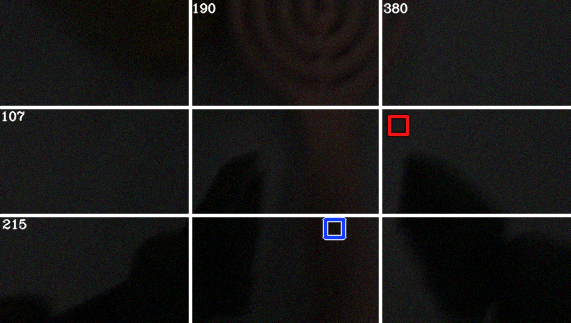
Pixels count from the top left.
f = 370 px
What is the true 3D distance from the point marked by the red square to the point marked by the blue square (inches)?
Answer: 2.8
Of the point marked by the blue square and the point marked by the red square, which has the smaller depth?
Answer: point marked by the blue square
